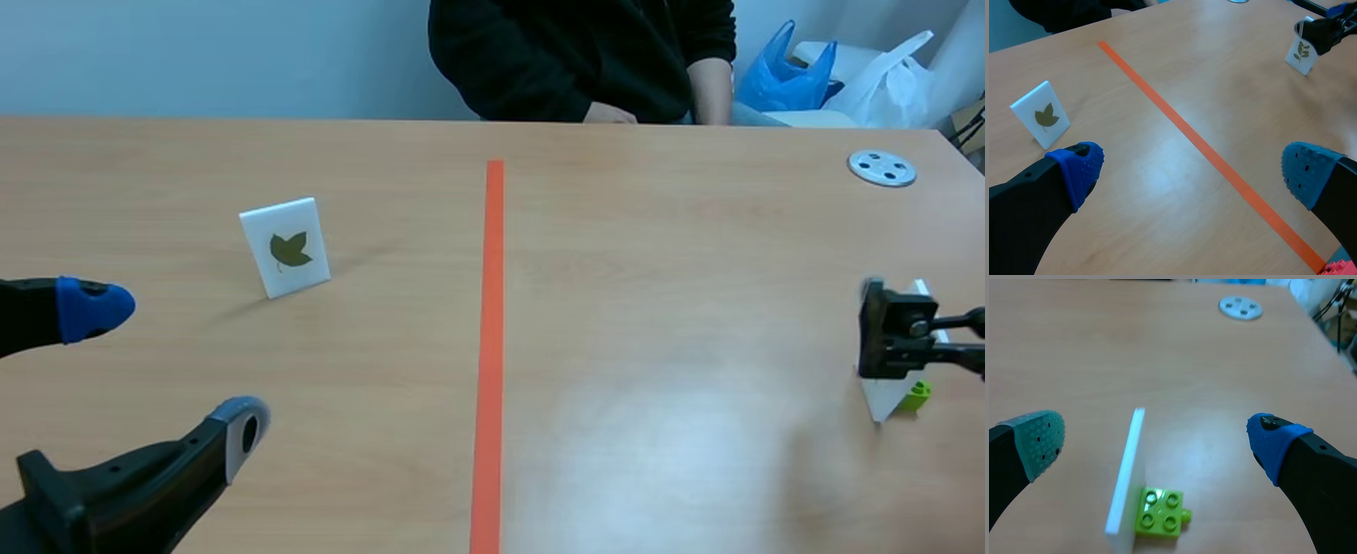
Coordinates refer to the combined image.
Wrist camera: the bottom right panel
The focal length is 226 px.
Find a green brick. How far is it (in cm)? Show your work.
Location: (1159, 512)
Edges: (1160, 538), (1167, 490)
Apparent size = √((1167 - 1160)² + (538 - 490)²) = 49 px
Real size ≈ 3.5 cm
Distance = focal length · real size / apparent size = 226 · 3.5 / 49 = 16.1 cm
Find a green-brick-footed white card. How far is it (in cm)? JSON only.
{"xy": [1125, 479], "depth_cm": 10.8}
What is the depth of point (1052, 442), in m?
0.100
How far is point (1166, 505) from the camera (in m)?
0.172
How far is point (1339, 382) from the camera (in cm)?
29.7
